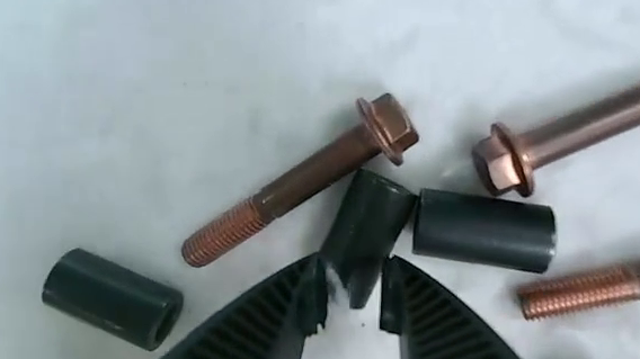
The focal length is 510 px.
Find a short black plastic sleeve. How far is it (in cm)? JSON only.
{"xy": [366, 222], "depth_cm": 12.6}
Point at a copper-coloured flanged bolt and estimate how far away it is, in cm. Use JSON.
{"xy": [299, 179], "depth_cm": 13.0}
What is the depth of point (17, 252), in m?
0.153
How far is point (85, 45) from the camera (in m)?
0.144
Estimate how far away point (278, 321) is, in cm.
10.1
